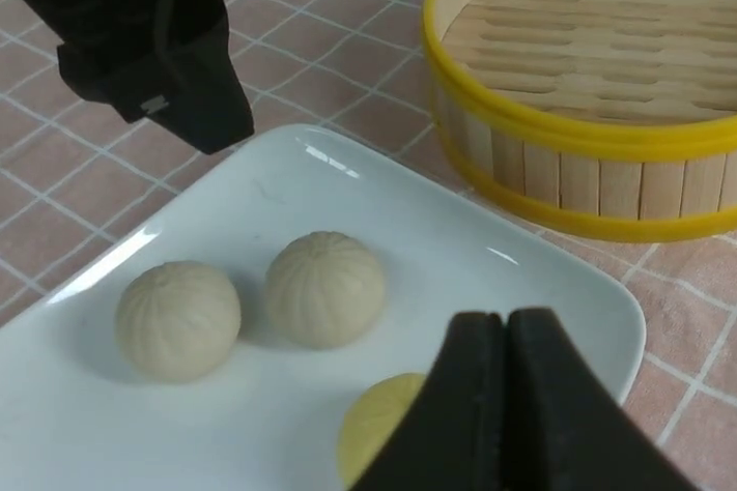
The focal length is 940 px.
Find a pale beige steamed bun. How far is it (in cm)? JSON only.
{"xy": [178, 309], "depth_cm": 38.2}
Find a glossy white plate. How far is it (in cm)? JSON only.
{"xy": [35, 420], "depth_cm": 39.2}
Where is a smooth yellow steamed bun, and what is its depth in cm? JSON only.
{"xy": [376, 412], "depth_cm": 33.8}
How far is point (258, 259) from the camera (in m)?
0.46
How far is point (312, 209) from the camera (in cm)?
48.1
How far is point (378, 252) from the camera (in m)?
0.46
